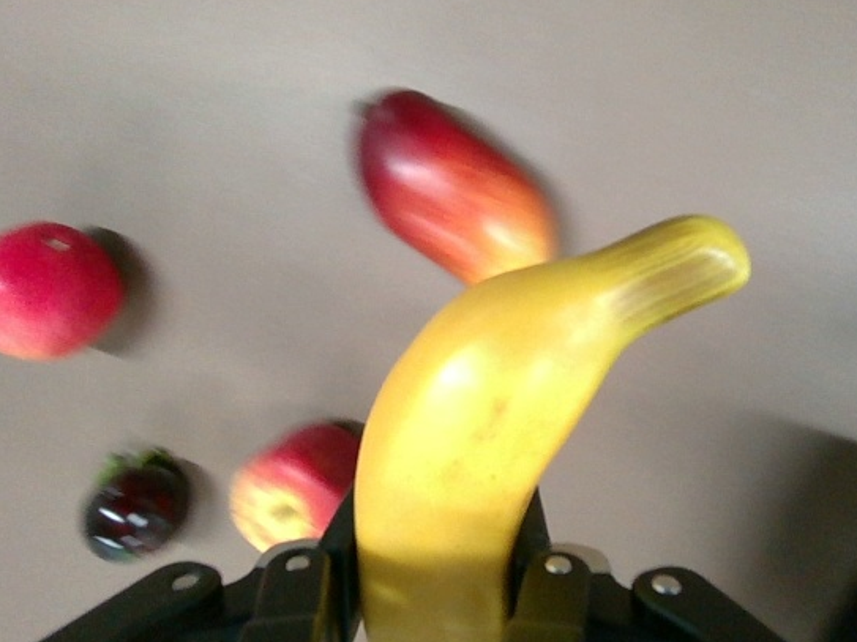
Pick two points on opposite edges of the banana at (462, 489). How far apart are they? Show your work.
Physical size: about 10.0 cm
Opposite edges: (367, 636), (625, 239)
Size in the image = sqrt((625 - 367)^2 + (636 - 239)^2) = 473 px
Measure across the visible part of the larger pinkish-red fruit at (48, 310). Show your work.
Physical size: about 7.7 cm
Opposite edges: (48, 223), (48, 358)
Size in the image = 358 - 223 = 135 px
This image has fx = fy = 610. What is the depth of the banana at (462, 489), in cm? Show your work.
Distance from the camera = focal length * physical size / size in the image = 610 * 10.0 / 473 = 12.9 cm
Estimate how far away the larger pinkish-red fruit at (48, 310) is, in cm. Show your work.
Distance from the camera = focal length * physical size / size in the image = 610 * 7.7 / 135 = 34.8 cm
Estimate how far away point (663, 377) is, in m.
0.325
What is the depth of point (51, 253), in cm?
33.5
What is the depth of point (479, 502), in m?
0.123
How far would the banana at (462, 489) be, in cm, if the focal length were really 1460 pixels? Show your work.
Distance from the camera = focal length * physical size / size in the image = 1460 * 10.0 / 473 = 30.9 cm
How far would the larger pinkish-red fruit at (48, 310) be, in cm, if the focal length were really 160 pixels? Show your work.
Distance from the camera = focal length * physical size / size in the image = 160 * 7.7 / 135 = 9.1 cm
